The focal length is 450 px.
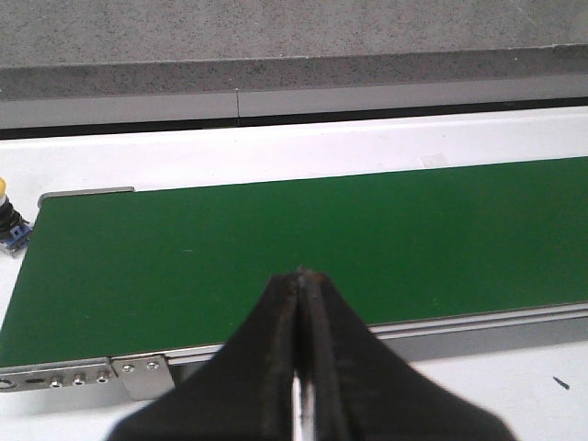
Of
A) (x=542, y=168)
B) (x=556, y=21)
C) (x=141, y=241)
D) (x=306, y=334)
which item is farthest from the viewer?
(x=556, y=21)

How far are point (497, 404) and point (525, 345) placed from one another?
6.1 centimetres

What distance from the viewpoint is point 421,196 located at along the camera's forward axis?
1.302 feet

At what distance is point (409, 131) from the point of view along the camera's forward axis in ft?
1.850

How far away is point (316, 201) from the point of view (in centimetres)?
39.0

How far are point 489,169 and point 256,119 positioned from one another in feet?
0.913

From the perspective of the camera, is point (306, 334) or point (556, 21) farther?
point (556, 21)

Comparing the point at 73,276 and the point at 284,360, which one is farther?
the point at 73,276

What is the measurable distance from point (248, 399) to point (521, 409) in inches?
13.85

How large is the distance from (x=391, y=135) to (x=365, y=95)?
0.196ft

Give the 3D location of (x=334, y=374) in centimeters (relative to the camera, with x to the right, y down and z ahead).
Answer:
(0.6, 2.8, 7.3)

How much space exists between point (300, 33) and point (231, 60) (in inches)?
3.79

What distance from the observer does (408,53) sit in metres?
0.513

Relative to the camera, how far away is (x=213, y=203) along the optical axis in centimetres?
38.5

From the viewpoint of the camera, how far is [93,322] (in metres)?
0.309

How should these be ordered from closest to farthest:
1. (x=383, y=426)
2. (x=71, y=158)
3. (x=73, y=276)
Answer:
(x=383, y=426) < (x=73, y=276) < (x=71, y=158)

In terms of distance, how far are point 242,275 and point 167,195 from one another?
0.349ft

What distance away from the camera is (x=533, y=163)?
429 millimetres

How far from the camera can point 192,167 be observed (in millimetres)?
508

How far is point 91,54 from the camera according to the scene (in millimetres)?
481

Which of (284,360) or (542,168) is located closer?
(284,360)

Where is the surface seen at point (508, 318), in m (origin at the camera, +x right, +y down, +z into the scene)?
(0.151, 0.083, 0.320)

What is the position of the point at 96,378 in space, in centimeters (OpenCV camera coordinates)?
(-12.9, 11.6, 29.5)
